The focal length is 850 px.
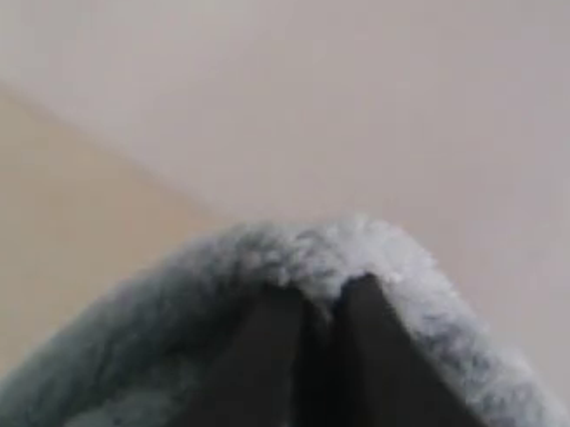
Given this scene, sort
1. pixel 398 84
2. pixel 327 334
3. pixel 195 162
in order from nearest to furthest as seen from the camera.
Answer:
pixel 327 334 < pixel 398 84 < pixel 195 162

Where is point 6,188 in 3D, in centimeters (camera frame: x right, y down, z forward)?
(-23.3, -2.2, 73.4)

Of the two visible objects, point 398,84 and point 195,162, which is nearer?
point 398,84

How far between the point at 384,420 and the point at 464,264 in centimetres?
51.5

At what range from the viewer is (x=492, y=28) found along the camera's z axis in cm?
50.3

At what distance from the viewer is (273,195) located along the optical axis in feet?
2.189

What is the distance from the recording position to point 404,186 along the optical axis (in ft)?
1.932

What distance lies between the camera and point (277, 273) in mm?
116

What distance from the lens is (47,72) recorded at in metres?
0.772

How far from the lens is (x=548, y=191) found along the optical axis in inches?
20.75

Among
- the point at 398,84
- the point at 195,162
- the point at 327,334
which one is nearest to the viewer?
the point at 327,334

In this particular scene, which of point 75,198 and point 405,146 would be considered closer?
point 405,146

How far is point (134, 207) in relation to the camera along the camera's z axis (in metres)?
0.738

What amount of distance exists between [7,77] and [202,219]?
0.788 ft

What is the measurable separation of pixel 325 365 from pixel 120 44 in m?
0.629

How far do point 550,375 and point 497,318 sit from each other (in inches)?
1.93

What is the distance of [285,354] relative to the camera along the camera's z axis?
0.094m

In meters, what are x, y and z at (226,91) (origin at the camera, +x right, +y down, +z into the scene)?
(-0.045, -0.094, 0.653)

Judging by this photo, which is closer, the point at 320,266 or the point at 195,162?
the point at 320,266

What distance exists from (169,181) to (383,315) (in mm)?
644

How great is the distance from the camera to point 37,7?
2.434 ft

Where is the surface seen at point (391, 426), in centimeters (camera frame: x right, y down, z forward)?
(1.0, 1.9, 8.1)

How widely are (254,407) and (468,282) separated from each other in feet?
1.709
